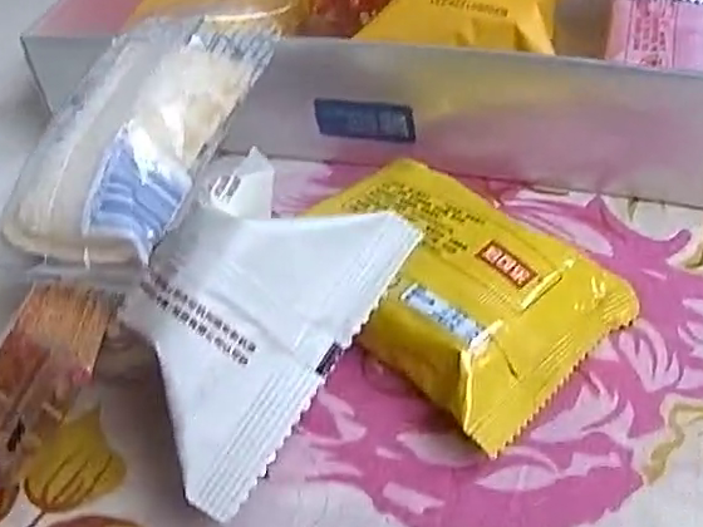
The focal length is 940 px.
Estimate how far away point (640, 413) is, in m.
0.22
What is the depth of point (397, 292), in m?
0.22
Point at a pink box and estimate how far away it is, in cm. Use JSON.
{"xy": [554, 122], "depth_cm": 25.8}
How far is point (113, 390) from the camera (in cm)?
24.8
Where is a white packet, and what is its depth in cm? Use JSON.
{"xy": [247, 314], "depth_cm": 20.3}
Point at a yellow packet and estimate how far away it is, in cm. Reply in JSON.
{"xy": [491, 314], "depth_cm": 21.6}
